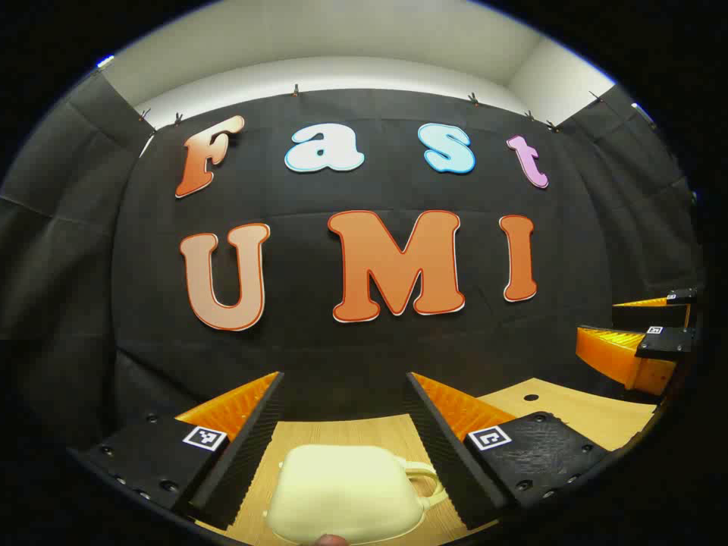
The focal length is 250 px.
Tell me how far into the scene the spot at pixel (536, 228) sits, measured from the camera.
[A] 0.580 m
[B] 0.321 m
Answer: [A]
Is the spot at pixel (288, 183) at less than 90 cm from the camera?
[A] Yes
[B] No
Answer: [A]
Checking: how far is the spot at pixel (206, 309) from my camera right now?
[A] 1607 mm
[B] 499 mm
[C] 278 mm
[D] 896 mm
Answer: [B]
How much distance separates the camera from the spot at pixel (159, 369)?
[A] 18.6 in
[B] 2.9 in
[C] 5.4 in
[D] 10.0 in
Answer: [A]
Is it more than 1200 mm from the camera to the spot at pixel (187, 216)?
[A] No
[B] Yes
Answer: [A]
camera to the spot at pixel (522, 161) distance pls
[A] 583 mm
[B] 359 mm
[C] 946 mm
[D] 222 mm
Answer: [A]
